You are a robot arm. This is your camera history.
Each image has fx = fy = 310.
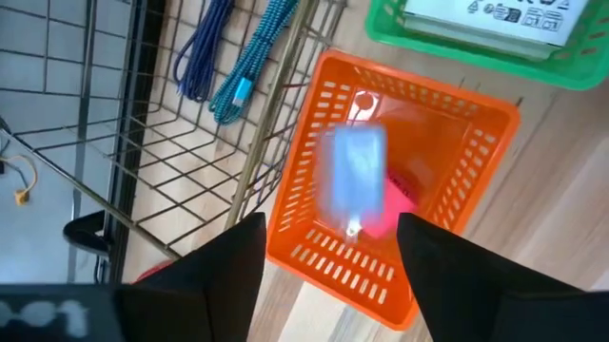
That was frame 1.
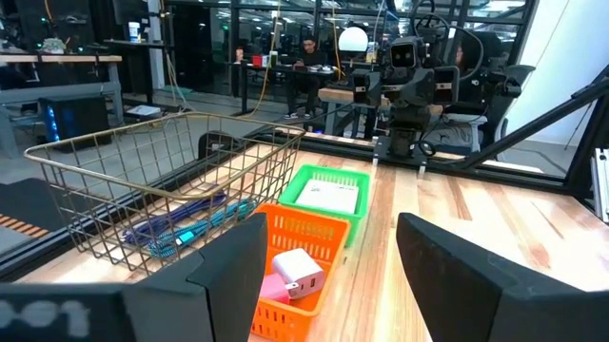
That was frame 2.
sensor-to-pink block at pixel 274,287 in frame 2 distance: 282mm
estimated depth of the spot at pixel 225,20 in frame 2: 4491mm
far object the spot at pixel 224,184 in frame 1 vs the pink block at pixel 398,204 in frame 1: The spot at pixel 224,184 in frame 1
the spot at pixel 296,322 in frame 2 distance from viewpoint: 244mm
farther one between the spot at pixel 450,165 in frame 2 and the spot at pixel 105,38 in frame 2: The spot at pixel 105,38 in frame 2
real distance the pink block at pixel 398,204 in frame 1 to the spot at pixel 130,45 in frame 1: 279mm
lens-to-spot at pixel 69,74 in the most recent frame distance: 3144mm
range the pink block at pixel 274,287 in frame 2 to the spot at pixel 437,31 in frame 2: 544mm
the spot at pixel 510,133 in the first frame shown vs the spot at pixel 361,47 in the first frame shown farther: The spot at pixel 361,47 in the first frame shown
